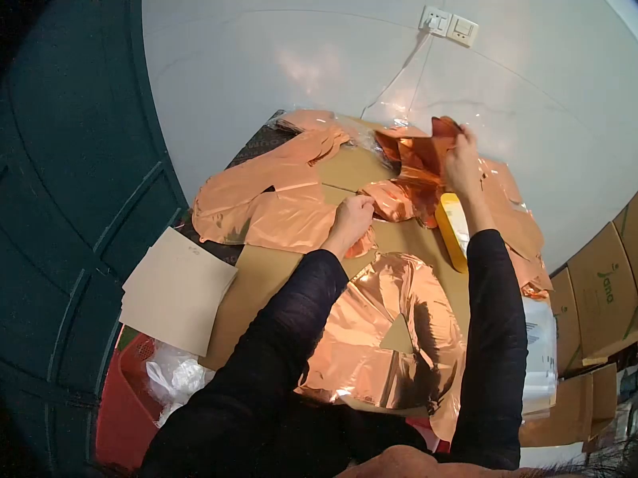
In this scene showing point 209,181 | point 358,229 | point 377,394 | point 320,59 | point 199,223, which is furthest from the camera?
point 320,59

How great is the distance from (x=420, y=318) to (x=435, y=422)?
0.197 metres

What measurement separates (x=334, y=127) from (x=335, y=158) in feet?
0.466

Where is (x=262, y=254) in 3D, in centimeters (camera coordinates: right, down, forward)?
(-10.4, 2.8, 44.5)

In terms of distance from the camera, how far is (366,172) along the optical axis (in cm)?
60.2

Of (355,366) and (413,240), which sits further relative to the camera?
(413,240)

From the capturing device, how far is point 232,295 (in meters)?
0.387

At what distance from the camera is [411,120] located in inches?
29.71

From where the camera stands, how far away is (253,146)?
0.673 meters

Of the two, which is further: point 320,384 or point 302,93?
point 302,93

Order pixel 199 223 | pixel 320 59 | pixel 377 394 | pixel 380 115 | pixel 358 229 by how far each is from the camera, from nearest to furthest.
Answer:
pixel 377 394
pixel 358 229
pixel 199 223
pixel 320 59
pixel 380 115

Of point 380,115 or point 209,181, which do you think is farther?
point 380,115

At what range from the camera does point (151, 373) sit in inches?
27.64

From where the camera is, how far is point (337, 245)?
41.1 cm

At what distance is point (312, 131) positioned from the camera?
2.231 feet

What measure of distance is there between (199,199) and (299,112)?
475 mm

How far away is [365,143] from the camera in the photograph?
0.665 metres

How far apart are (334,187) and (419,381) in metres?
0.449

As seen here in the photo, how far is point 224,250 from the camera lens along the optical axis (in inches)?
17.54

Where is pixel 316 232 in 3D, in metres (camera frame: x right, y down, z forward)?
(-0.004, -0.012, 0.485)

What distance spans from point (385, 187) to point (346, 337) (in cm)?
37.2

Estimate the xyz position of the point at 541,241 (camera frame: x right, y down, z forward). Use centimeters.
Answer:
(69.7, 1.0, 53.2)

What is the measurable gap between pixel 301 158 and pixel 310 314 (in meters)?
0.423
